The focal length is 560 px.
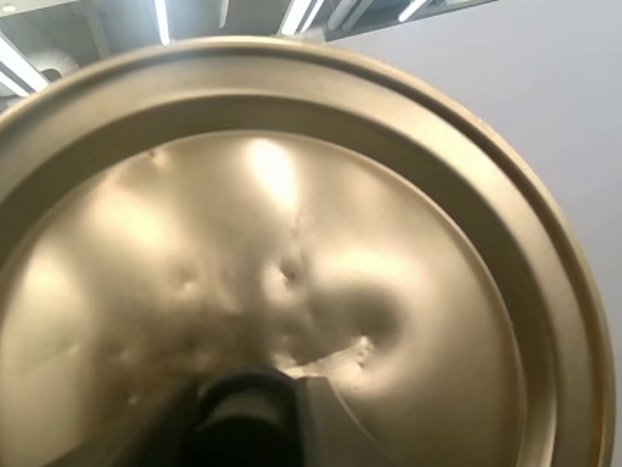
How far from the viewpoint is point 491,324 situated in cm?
15.0

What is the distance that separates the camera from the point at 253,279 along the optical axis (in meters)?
0.147

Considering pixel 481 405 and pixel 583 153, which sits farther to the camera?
pixel 583 153

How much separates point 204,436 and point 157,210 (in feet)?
0.208

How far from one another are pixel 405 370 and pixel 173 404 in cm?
6.6

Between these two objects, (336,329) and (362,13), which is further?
(362,13)

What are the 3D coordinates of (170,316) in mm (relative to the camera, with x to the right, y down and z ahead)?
(-37, 22, 145)

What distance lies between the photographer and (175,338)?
145 mm

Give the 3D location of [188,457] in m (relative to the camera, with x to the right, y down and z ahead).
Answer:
(-0.025, 0.045, 0.110)

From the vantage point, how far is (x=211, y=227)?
0.487 ft

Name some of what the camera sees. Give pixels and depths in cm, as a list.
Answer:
- lid (277,206): 15.0 cm

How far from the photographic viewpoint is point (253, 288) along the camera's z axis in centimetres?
14.7

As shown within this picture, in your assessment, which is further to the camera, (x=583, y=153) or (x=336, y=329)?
(x=583, y=153)

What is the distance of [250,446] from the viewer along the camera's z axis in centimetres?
10.9

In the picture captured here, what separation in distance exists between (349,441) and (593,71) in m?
0.582

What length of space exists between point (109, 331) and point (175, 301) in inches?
0.74

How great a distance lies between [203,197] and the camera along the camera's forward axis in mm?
149

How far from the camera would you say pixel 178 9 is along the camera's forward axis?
4771 millimetres
